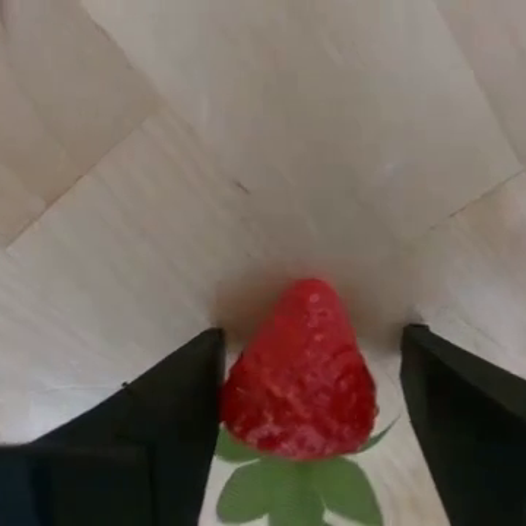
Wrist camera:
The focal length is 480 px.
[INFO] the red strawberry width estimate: 30 millimetres
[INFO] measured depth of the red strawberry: 92 millimetres
